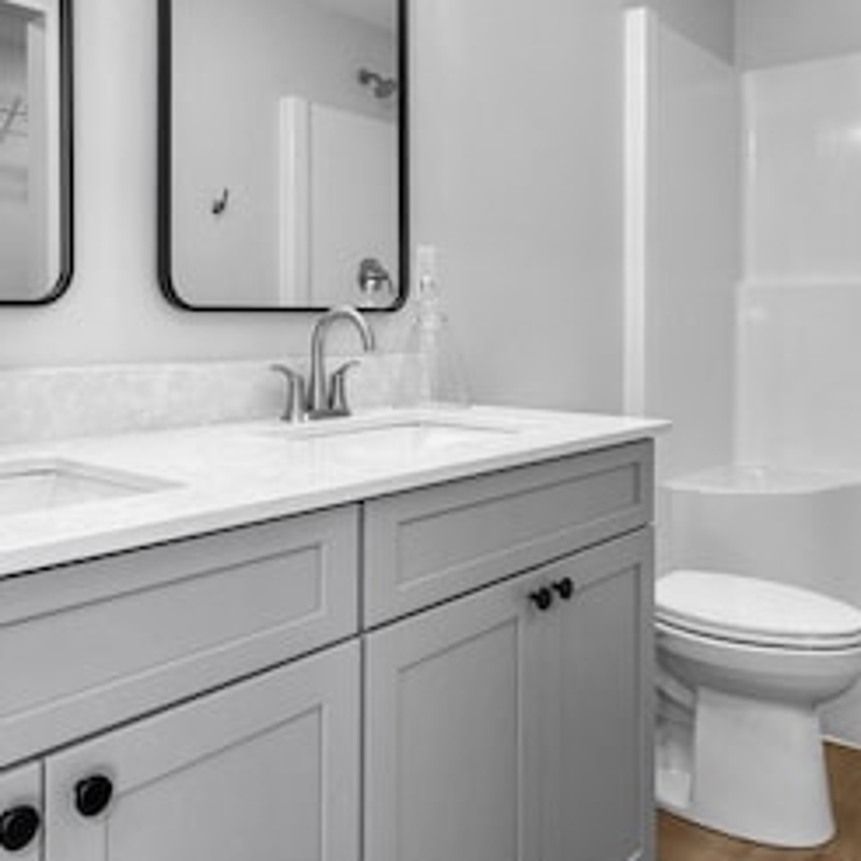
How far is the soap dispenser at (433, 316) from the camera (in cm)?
197.8
